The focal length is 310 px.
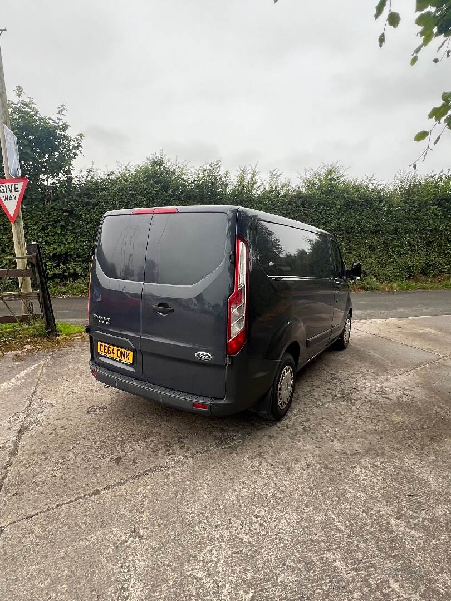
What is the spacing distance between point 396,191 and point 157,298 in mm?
12821

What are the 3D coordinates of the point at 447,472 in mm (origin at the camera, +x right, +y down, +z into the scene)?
(1664, 1289, 2338)

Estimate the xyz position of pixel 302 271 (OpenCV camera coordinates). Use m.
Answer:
(0.81, -0.31, 3.32)

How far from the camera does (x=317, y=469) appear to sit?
2.33 meters

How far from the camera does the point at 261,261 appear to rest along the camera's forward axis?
2508 millimetres

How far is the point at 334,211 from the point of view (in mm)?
11430

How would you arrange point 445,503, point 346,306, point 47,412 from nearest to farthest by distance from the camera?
point 445,503 < point 47,412 < point 346,306

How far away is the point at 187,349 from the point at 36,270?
393 cm

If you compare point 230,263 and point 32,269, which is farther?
point 32,269

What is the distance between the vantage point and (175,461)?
93.9 inches

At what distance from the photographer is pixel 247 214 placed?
2.41 meters

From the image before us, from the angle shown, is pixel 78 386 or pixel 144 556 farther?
pixel 78 386

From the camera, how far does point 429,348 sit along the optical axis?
5340mm

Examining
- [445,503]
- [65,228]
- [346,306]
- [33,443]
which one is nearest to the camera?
[445,503]

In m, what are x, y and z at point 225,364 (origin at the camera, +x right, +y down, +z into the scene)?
(0.00, 0.47, 2.28)

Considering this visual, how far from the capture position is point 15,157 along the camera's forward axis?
200 inches

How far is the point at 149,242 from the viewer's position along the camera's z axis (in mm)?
2609

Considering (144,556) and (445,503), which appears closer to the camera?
(144,556)

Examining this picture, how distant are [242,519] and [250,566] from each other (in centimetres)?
29

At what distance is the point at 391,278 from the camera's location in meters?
12.0

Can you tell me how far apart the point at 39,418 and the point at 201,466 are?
5.61 feet

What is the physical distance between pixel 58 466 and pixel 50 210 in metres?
8.77

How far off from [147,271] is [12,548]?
188cm
